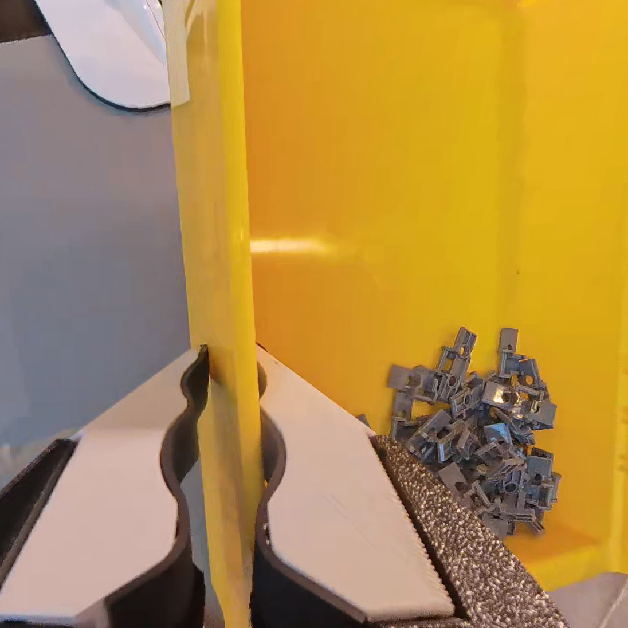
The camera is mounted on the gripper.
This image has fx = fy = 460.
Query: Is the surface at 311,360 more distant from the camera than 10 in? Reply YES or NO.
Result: NO
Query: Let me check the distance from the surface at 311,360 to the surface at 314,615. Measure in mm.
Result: 156 mm
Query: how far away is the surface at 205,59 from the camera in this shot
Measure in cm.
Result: 12.4 cm
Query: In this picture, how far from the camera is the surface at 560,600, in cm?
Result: 26.8 cm
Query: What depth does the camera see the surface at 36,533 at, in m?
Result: 0.063 m
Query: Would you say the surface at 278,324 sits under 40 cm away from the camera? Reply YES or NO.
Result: YES
